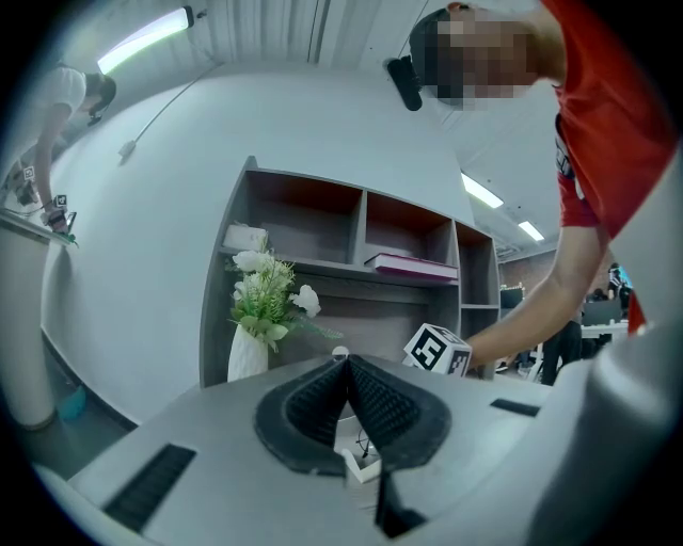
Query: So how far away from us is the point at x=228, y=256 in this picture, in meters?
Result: 0.299 meters, roughly.
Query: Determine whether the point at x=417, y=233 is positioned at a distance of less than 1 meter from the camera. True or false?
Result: true
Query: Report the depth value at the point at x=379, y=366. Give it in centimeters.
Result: It's about 8.5 centimeters away.
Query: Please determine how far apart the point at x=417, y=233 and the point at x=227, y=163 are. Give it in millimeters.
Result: Approximately 774 millimeters.
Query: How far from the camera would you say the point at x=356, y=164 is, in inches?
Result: About 22.8 inches.
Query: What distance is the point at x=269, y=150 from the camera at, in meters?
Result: I'd estimate 0.512 meters.
